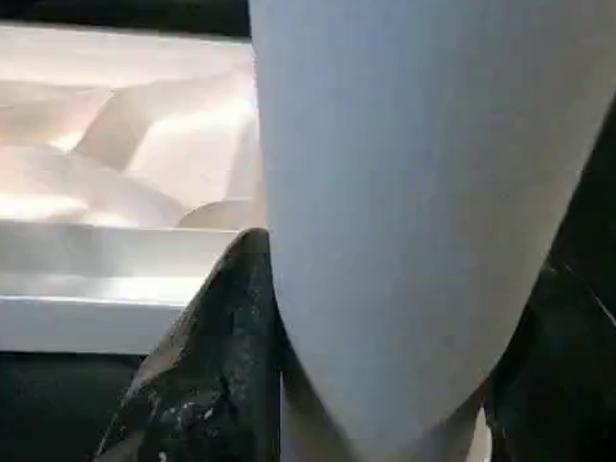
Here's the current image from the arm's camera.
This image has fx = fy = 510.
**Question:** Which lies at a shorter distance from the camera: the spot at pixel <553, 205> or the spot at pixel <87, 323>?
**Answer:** The spot at pixel <553, 205>

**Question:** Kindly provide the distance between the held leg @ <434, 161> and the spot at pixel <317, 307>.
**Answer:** 0.027 m

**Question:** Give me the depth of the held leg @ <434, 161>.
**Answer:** 0.048 m

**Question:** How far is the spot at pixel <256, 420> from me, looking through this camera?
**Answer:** 0.062 m

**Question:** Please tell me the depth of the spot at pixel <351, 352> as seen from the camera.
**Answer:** 0.067 m

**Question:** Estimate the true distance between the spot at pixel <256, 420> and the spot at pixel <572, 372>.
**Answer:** 0.039 m

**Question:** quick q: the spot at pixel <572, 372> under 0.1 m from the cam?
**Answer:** Yes

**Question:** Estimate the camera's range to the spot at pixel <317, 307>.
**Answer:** 0.066 m

